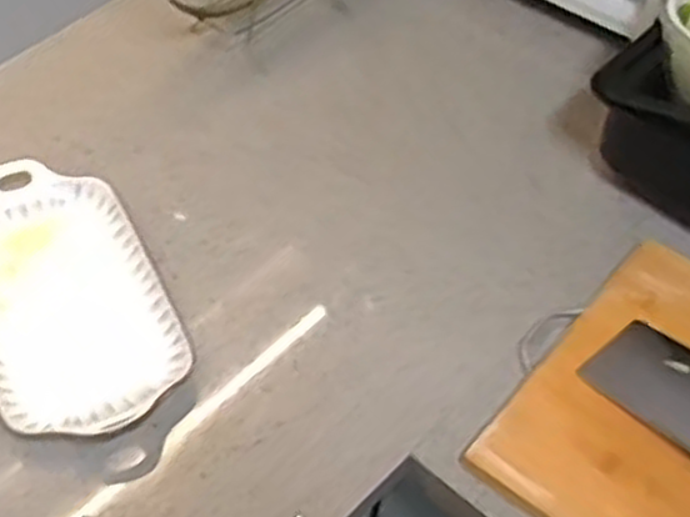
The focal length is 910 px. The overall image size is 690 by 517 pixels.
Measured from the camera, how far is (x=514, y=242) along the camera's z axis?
0.880m

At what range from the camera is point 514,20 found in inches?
42.07

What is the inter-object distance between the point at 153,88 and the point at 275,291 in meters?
0.286

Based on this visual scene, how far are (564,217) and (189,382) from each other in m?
0.401

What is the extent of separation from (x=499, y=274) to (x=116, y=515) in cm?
41.0

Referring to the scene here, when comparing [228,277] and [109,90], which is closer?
[228,277]

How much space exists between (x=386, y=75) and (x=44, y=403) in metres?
0.535

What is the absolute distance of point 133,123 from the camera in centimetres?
90.9

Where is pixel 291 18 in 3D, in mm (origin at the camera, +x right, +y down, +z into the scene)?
(-62, -260, 1030)

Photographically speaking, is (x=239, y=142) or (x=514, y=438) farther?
(x=239, y=142)

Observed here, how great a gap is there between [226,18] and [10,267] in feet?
1.156

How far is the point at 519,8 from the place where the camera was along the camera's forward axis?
3.486ft

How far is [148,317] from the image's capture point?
74.1 cm

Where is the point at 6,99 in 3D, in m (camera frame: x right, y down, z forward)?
(-0.343, -0.160, 0.914)

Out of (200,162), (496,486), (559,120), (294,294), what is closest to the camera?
(496,486)

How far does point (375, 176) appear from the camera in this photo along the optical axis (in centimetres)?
92.8

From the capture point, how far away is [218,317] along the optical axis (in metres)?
0.772

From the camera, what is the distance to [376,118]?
995 mm

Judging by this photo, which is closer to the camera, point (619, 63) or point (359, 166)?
point (619, 63)

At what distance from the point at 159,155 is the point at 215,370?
9.70 inches

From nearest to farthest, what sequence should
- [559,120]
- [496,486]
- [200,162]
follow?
[496,486], [200,162], [559,120]

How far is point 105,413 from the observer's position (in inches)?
26.82

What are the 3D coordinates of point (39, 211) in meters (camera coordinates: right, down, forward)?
(-0.276, -0.042, 0.806)
